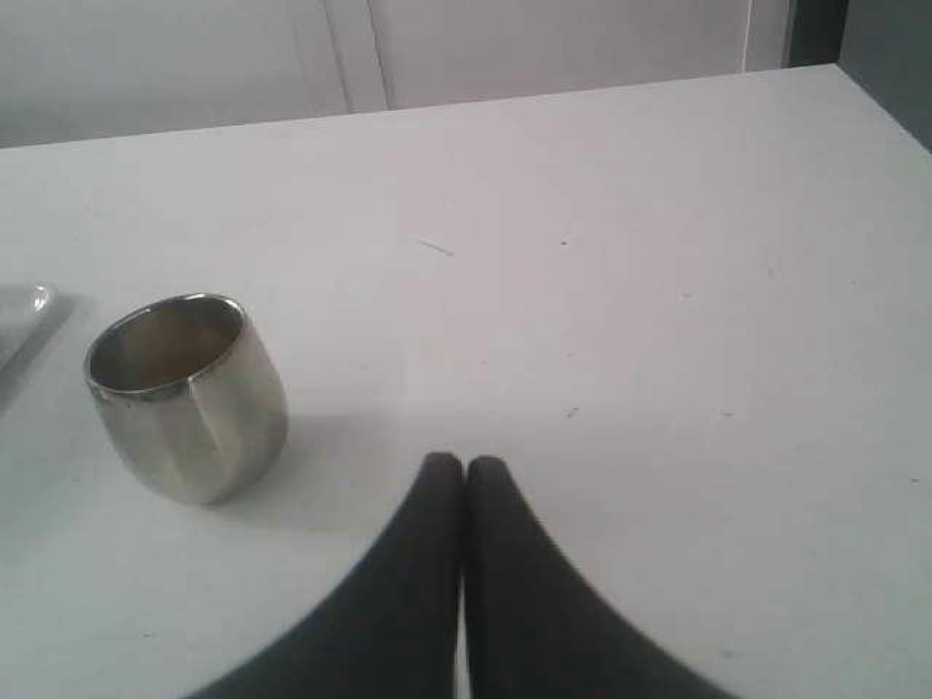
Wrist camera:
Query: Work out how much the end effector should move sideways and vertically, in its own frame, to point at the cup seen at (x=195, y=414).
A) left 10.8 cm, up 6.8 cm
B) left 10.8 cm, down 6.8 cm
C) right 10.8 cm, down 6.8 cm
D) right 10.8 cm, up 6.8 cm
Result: B
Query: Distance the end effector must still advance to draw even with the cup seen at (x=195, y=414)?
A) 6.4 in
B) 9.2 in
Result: A
